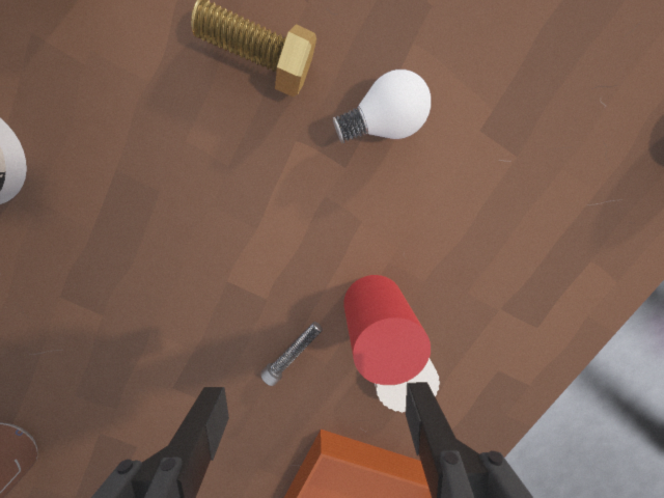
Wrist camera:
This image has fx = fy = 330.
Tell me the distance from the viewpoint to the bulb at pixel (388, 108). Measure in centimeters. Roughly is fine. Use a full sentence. Measured from the camera, the bulb at pixel (388, 108) is 18 cm away.
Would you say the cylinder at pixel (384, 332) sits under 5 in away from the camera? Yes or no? no
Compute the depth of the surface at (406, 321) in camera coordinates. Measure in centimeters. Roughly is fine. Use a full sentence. The surface at (406, 321) sits 19 cm from the camera.
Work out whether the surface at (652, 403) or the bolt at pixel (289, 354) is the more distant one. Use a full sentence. Of the surface at (652, 403) and the bolt at pixel (289, 354), the one sitting further away is the surface at (652, 403).
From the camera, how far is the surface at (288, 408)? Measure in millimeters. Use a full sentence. The surface at (288, 408) appears at a camera distance of 281 mm.
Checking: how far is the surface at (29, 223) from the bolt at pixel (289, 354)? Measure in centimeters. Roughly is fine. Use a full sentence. Between the surface at (29, 223) and the bolt at pixel (289, 354), the distance is 20 cm.
